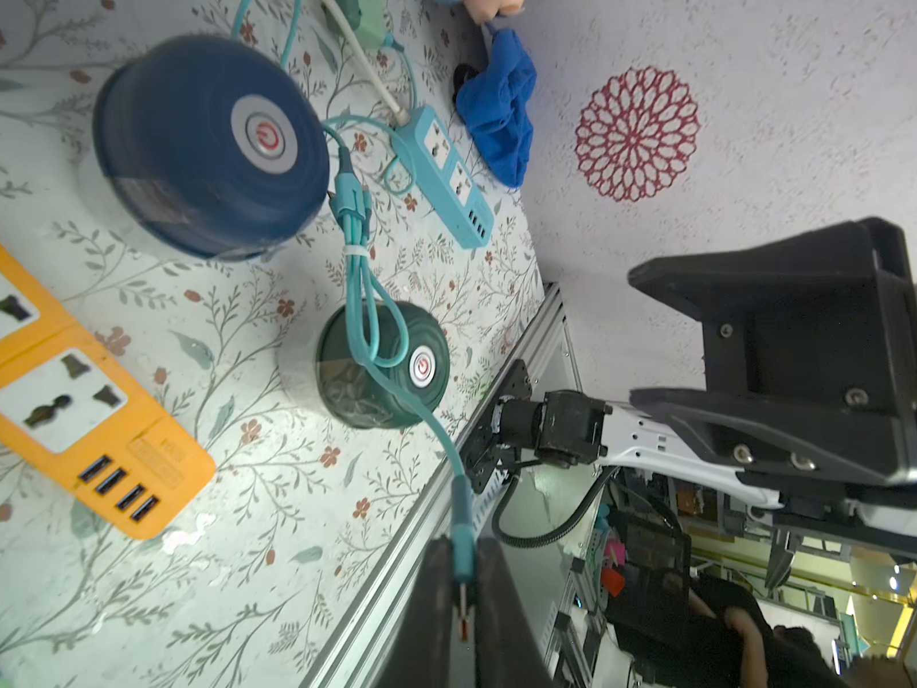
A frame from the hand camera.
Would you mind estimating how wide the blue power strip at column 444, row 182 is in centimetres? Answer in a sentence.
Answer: The blue power strip at column 444, row 182 is roughly 5.4 centimeters across.
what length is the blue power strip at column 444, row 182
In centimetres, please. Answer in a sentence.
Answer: The overall length of the blue power strip at column 444, row 182 works out to 14.7 centimeters.
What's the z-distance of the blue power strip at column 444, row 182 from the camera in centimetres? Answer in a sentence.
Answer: In camera coordinates, the blue power strip at column 444, row 182 has a depth of 38.9 centimeters.
